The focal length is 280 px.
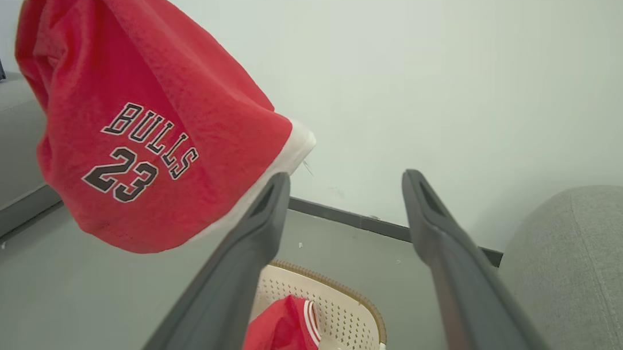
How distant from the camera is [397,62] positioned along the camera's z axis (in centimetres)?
47.6

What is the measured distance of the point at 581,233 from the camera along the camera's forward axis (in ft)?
0.942

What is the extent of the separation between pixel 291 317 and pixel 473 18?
547mm

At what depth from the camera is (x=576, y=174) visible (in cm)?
43.3

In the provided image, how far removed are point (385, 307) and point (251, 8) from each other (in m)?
0.656

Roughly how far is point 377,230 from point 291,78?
422 mm

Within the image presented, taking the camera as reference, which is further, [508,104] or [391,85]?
[391,85]

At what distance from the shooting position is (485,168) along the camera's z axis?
50.2cm

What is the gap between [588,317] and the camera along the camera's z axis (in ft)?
0.742

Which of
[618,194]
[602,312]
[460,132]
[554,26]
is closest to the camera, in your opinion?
[602,312]

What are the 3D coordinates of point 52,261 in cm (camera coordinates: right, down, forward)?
(-65.7, 22.0, 73.9)

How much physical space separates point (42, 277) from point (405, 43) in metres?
0.958

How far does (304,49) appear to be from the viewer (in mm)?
547

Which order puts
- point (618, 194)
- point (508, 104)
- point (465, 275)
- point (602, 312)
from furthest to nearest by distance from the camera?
point (508, 104)
point (618, 194)
point (602, 312)
point (465, 275)

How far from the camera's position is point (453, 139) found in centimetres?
50.1

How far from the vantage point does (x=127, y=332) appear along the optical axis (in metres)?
0.574

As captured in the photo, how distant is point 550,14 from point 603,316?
0.369m

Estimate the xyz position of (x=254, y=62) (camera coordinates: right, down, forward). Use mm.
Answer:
(-122, -245, 618)

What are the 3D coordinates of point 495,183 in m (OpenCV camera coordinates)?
(0.345, 0.017, 0.509)

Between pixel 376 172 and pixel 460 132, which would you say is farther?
pixel 376 172

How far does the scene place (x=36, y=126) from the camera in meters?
0.804

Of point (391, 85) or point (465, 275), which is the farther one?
point (391, 85)

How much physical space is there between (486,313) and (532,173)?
1.786ft
